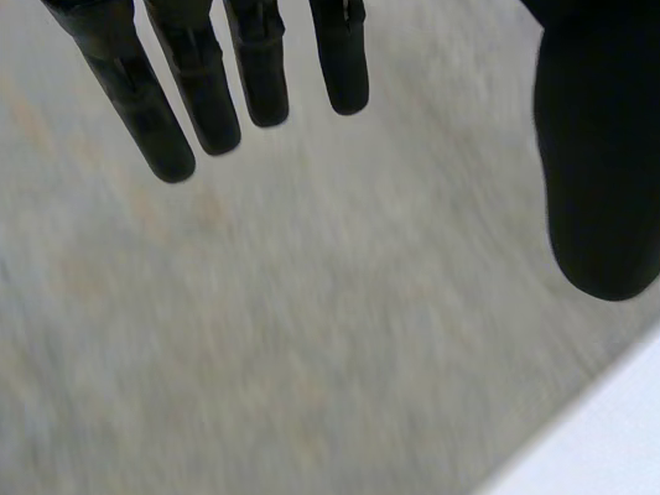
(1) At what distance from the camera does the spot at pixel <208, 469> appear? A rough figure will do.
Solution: 19 inches
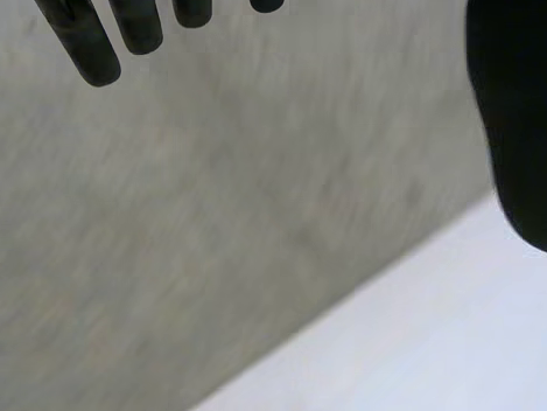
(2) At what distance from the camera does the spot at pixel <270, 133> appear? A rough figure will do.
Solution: 24 inches
